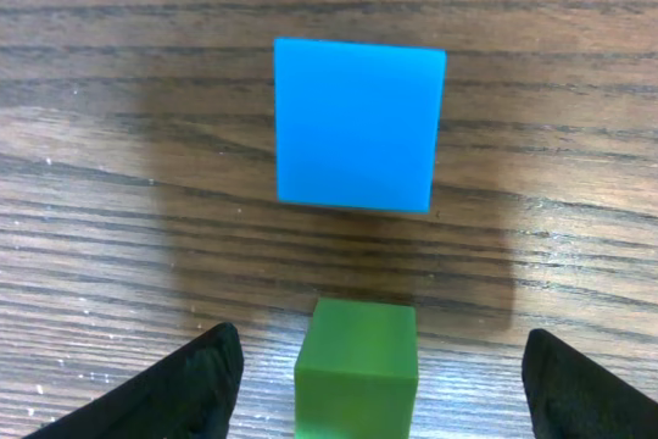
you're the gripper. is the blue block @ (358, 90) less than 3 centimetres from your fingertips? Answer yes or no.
no

